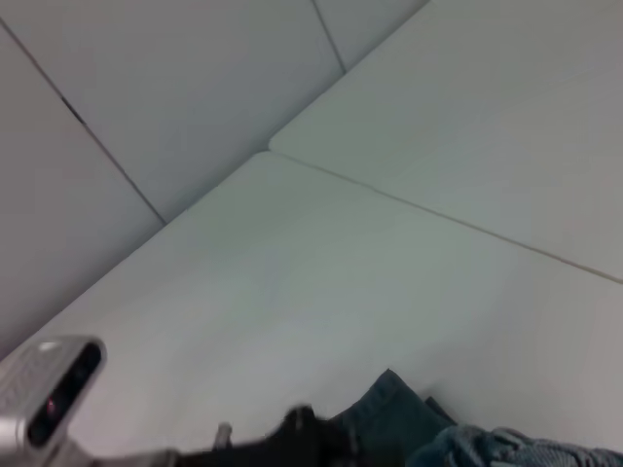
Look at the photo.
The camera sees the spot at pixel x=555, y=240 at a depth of 547 mm.
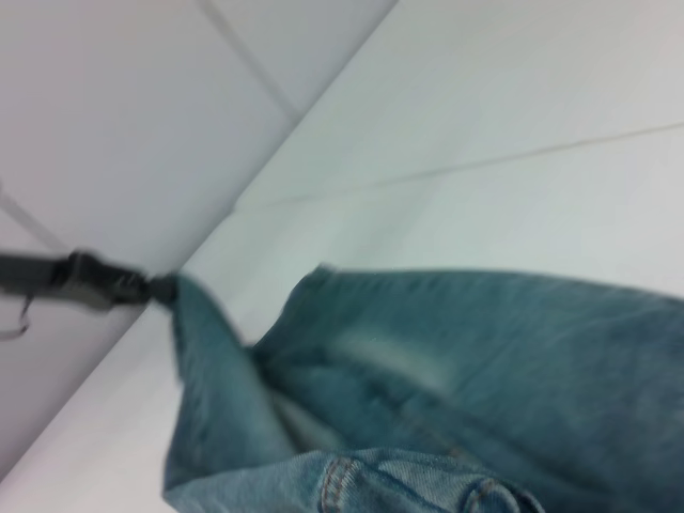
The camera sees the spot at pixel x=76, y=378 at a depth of 852 mm.
